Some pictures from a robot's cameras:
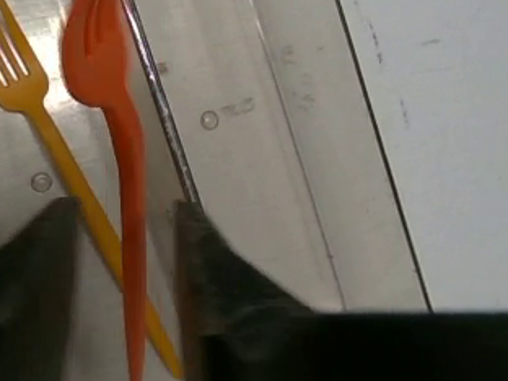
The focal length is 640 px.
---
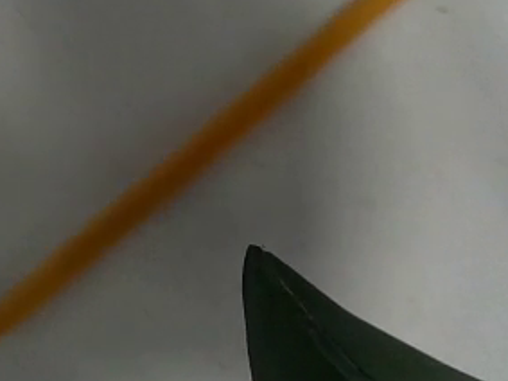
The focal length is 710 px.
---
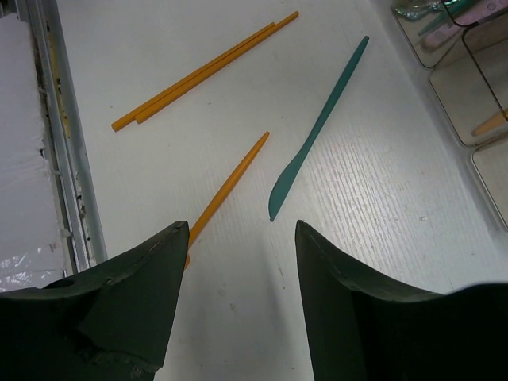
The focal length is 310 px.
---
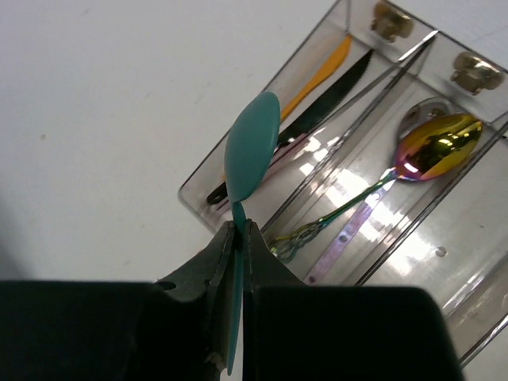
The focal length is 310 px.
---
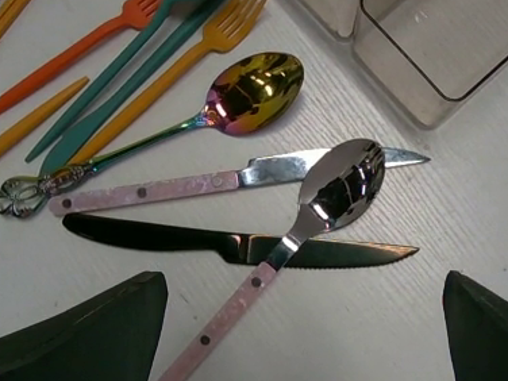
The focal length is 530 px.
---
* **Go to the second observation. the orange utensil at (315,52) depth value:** 0.13 m.
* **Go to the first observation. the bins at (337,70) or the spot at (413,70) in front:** The bins at (337,70).
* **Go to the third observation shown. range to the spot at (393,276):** 0.26 m.
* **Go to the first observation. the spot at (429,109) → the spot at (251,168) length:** 0.10 m.
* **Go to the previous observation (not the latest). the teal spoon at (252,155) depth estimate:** 0.12 m.
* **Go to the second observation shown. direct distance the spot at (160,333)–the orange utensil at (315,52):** 0.08 m.
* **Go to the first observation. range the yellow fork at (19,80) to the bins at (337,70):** 0.12 m.
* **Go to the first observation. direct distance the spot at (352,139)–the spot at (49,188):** 0.12 m.
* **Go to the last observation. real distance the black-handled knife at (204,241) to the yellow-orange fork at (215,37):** 0.13 m.
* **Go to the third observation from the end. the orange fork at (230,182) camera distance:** 0.28 m.
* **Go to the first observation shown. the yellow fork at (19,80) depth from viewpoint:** 0.24 m.
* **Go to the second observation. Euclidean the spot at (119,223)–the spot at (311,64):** 0.05 m.
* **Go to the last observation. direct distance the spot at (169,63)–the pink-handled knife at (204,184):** 0.08 m.
